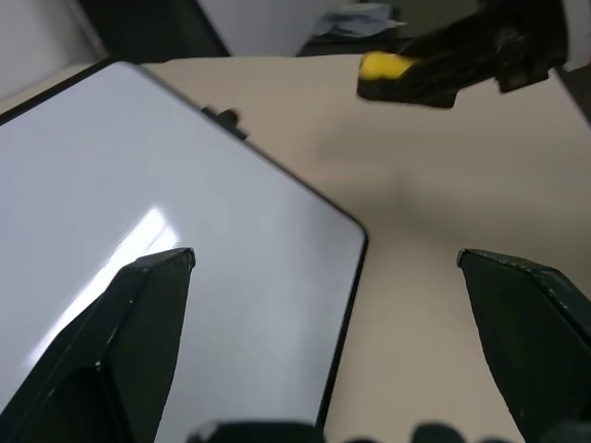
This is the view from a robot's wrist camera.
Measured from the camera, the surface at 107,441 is 2.5 in away.
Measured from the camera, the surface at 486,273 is 3.6 in away.
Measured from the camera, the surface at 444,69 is 8.7 in away.
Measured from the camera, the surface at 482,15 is 8.5 in away.
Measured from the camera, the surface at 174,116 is 9.5 in away.
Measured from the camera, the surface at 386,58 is 9.9 in away.
